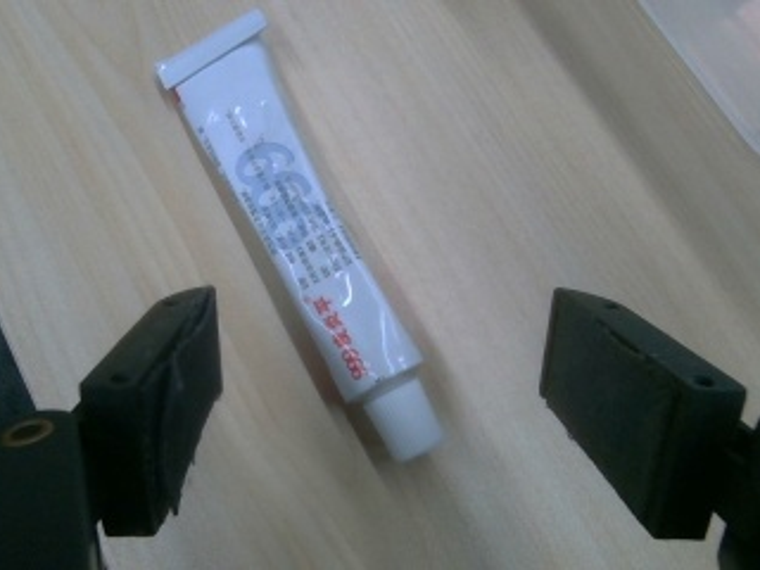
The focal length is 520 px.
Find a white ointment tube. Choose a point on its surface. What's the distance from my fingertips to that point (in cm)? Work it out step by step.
Where the fingertips would meet: at (374, 315), depth ~ 11.2 cm
White ointment tube: at (222, 79), depth ~ 14.2 cm
Ahead = object depth - fingertip depth = 14.2 - 11.2 = 3.0 cm
Right of the fingertips ~ -4.0 cm
Down from the fingertips ~ -6.3 cm
Total distance = sqrt(ahead**2 + right**2 + down**2) = sqrt(3.0**2 + (-4.0)**2 + (-6.3)**2) = 8.0 cm
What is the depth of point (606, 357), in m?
0.081
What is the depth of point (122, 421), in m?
0.065
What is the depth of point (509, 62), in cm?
16.0
